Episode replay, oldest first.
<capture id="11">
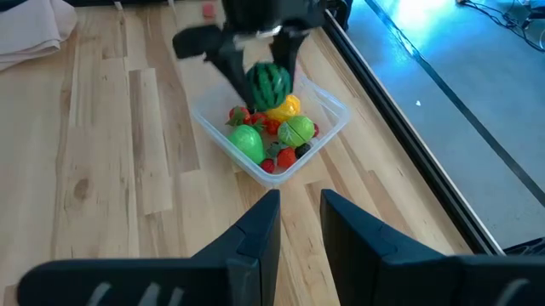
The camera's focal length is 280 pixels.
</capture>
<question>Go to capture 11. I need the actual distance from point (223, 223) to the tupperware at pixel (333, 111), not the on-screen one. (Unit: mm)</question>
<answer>220mm</answer>
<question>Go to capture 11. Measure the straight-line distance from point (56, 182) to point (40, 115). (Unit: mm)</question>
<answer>134mm</answer>
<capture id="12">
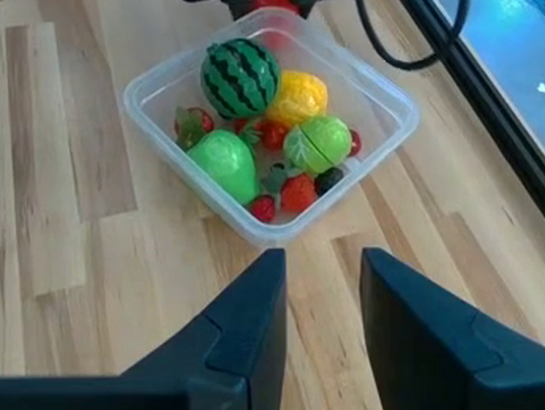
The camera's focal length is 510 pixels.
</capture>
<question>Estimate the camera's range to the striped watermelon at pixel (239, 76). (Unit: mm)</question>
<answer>379mm</answer>
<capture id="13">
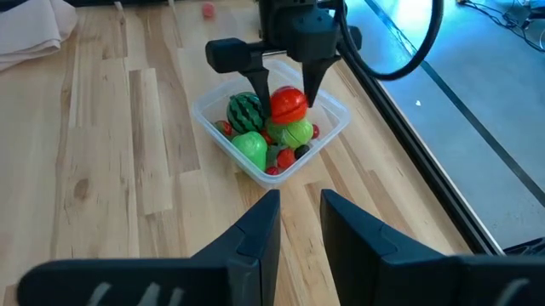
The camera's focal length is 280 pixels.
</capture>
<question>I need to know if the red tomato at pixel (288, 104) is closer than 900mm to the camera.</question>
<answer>yes</answer>
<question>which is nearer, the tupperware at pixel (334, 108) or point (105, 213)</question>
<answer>point (105, 213)</answer>
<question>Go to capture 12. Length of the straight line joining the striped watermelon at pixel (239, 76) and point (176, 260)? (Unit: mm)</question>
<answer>144mm</answer>
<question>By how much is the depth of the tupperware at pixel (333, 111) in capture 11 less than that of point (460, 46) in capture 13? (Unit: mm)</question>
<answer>1989mm</answer>
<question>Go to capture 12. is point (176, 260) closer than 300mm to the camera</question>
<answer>no</answer>
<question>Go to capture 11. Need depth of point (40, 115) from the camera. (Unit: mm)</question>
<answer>421mm</answer>
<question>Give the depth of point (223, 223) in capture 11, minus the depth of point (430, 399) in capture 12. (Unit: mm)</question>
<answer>288mm</answer>
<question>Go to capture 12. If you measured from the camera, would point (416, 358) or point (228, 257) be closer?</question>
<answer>point (416, 358)</answer>
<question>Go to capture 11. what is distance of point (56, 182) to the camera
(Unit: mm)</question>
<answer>364mm</answer>
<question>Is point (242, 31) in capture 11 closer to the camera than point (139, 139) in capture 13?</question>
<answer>yes</answer>
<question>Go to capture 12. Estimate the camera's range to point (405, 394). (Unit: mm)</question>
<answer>80mm</answer>
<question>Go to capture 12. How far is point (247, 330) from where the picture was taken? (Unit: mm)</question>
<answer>70mm</answer>
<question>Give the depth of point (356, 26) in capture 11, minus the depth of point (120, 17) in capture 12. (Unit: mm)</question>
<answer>1881mm</answer>
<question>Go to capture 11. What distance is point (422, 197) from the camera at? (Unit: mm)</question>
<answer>415mm</answer>
